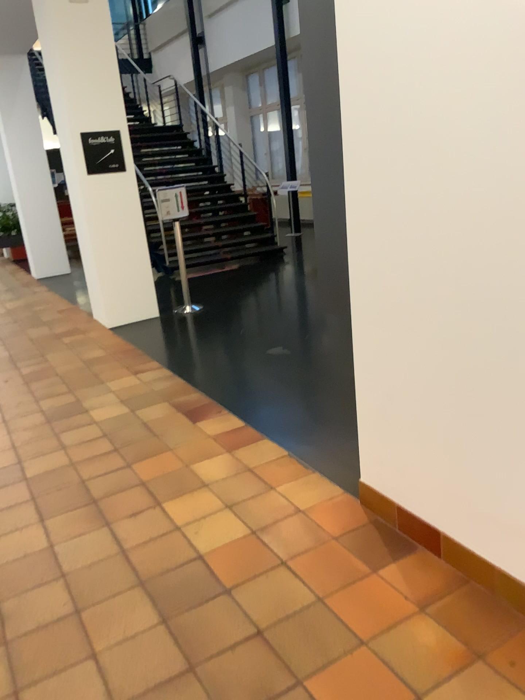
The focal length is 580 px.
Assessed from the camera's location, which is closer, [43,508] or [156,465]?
[43,508]

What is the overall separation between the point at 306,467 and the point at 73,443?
150 cm

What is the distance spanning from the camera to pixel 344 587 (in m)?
2.12

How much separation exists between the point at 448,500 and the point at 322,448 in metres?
1.12

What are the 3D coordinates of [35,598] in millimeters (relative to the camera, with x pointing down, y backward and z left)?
(989, -2244, 871)

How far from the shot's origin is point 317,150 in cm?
230

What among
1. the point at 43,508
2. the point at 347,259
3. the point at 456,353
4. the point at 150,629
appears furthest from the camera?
the point at 43,508

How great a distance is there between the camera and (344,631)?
6.33 ft

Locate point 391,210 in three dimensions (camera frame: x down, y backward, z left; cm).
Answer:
(-46, -201, -45)

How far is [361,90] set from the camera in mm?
2004

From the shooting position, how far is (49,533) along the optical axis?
2662 mm

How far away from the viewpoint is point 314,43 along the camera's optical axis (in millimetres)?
2158

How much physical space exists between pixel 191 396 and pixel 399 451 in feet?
6.86

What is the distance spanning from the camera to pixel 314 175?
2.35 meters

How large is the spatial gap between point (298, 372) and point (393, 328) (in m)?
2.22

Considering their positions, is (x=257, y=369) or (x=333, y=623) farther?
(x=257, y=369)

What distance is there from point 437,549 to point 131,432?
2.09 meters

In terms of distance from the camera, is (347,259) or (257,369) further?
(257,369)

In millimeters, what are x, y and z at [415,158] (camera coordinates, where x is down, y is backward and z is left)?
(-586, -1857, -493)

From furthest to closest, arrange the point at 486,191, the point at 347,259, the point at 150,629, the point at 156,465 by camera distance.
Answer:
the point at 156,465 > the point at 347,259 > the point at 150,629 > the point at 486,191

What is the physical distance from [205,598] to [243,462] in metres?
1.03

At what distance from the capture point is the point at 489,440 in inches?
73.9

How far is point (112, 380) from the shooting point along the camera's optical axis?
4.61 m
